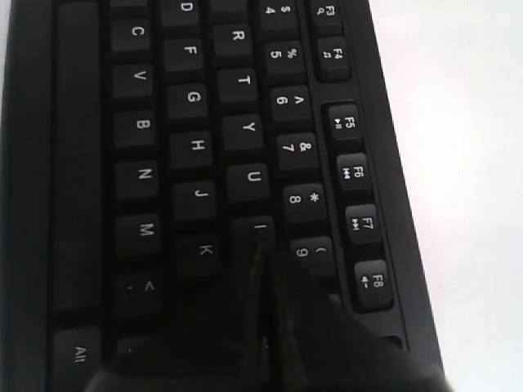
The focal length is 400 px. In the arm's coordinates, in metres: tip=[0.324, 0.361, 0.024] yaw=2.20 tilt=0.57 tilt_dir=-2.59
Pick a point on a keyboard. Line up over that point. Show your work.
Keyboard: pixel (175, 128)
Where the gripper would land: (262, 290)
Error right in the image ≈ -0.032 m
Error up in the image ≈ 0.056 m
Image right, in the arm's axes = (cos(yaw), sin(yaw)) = (cos(2.20), sin(2.20)) = (-0.589, 0.808)
Image up, in the arm's axes = (-sin(yaw), cos(yaw)) = (-0.808, -0.589)
Move = error right × image right + error up × image up = -0.032 × (-0.589, 0.808) + 0.056 × (-0.808, -0.589) = (-0.026, -0.059) m
Goal = tip + move = (0.324, 0.361) + (-0.026, -0.059) = (0.298, 0.302) m
Distance to move = √((-0.026)² + (-0.059)²) = 0.064 m
Lined up to begin with (within 0.02 m)? 0.064 ≥ 0.02, so no
